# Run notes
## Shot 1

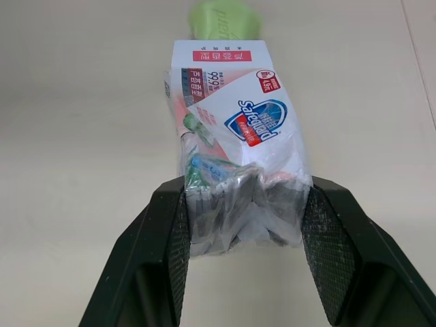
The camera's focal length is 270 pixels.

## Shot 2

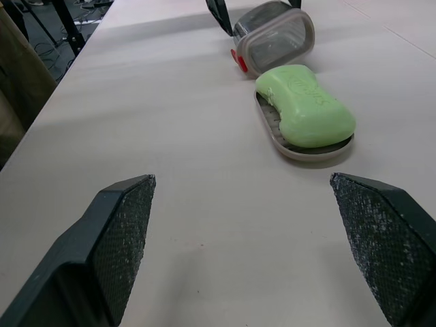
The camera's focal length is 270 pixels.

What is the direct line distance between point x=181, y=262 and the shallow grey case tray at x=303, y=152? roughly 9.8 cm
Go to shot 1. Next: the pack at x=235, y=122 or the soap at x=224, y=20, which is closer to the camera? the pack
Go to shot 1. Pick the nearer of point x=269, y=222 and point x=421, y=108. point x=269, y=222
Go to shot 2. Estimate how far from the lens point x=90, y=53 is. roughly 34.9 cm
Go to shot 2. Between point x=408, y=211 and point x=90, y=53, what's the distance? roughly 39.1 cm
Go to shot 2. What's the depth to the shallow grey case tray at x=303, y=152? roughly 16.5 cm
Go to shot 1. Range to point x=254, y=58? roughly 13.4 cm
